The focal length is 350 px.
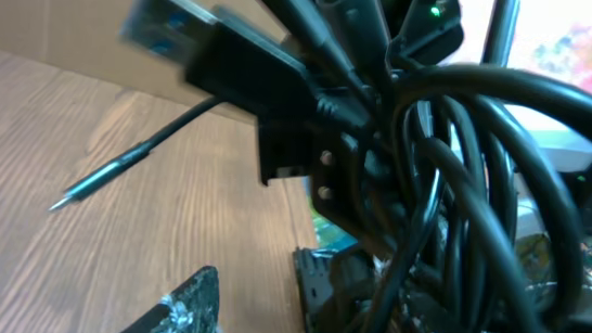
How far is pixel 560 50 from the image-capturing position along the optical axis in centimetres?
85.1

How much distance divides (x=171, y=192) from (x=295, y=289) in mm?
263

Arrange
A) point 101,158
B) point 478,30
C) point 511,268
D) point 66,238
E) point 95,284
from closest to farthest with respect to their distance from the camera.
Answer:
point 511,268, point 95,284, point 66,238, point 101,158, point 478,30

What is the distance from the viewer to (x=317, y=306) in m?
0.519

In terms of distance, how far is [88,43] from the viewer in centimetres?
73.2

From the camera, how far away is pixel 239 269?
0.543m

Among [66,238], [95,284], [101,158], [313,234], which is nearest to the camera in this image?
[95,284]

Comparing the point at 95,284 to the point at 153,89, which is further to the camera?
the point at 153,89

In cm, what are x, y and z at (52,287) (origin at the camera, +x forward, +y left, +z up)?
(41.6, 28.2, -14.1)

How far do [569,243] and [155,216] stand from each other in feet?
1.838

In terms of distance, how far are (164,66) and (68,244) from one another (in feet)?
1.474

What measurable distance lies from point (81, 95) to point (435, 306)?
31.73 inches

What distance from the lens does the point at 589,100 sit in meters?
0.060

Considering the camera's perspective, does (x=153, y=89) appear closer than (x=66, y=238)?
No

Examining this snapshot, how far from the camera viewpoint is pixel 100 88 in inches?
29.85

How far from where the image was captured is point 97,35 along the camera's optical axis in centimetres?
72.4

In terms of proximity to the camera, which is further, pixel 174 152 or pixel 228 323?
pixel 174 152

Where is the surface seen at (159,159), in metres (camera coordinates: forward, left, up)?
(0.660, 0.252, 0.012)

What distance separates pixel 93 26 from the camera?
2.339 feet

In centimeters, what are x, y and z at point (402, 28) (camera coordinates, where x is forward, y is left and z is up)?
(13.9, -4.3, 5.5)

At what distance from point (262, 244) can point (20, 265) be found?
324 mm

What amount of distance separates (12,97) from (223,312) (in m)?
0.536

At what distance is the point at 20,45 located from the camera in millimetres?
718
